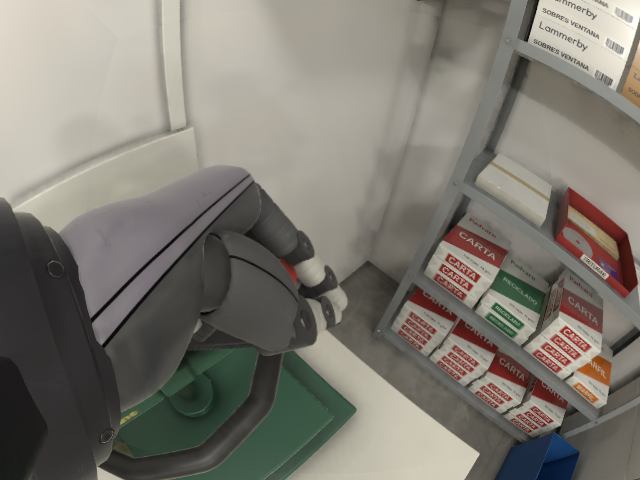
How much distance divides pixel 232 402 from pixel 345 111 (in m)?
0.746

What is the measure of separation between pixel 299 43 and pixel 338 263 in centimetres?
101.8

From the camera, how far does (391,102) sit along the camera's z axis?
0.918 m

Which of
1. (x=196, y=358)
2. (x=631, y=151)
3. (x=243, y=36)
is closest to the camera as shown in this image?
(x=196, y=358)

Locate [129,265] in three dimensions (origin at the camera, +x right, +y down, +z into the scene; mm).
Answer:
(-37, 5, 49)

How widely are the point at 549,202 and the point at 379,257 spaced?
100.1cm

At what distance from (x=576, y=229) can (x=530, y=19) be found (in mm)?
660

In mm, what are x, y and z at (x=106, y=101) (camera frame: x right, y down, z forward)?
(-317, -205, 330)

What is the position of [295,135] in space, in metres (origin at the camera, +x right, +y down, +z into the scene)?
(-0.059, -0.253, 0.692)

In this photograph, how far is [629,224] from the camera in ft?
2.060

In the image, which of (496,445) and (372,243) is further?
(372,243)

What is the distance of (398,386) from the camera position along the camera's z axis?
1.189m

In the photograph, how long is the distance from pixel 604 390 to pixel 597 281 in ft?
1.820

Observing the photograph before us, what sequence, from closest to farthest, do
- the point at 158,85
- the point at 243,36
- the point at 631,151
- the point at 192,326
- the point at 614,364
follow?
the point at 192,326 < the point at 158,85 < the point at 243,36 < the point at 631,151 < the point at 614,364

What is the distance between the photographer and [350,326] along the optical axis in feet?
4.568

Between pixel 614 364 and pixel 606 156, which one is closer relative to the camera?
pixel 606 156

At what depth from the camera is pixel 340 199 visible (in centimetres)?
104.8

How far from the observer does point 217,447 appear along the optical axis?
0.124m

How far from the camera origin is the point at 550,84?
666mm

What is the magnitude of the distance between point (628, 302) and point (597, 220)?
1.082ft

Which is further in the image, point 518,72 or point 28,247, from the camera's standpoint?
point 518,72

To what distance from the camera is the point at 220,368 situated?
297 millimetres

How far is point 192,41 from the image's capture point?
1.224 ft
